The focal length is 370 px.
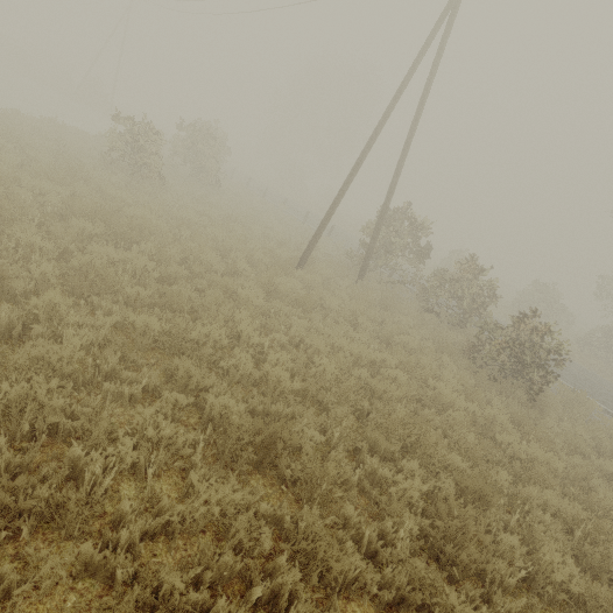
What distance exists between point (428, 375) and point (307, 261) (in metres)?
7.03

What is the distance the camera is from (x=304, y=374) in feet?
22.5

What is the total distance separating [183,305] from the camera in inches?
264

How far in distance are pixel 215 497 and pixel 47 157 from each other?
1250cm

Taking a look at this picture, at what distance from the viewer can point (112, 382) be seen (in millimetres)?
4620

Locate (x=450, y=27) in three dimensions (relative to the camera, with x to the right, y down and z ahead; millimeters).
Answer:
(4682, -9129, 11886)

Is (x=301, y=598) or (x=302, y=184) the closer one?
(x=301, y=598)

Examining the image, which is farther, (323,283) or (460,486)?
(323,283)

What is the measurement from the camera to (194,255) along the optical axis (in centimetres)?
947

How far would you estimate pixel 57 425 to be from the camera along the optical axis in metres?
3.82

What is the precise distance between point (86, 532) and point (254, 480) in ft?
6.02

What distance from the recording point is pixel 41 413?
375 centimetres

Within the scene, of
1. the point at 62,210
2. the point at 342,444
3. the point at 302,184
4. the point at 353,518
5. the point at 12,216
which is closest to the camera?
the point at 353,518

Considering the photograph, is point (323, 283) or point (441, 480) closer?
point (441, 480)

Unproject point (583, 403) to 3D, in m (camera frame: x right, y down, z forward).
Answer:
(8.90, 3.10, 12.50)

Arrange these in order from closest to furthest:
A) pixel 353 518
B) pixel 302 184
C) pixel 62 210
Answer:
pixel 353 518
pixel 62 210
pixel 302 184

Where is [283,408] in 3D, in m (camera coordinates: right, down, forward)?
(-0.34, 1.47, 5.51)

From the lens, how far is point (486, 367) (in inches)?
481

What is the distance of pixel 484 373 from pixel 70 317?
9.88 m

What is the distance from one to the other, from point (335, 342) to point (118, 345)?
183 inches

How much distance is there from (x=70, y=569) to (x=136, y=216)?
8.10 metres

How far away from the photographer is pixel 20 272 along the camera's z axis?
569 centimetres
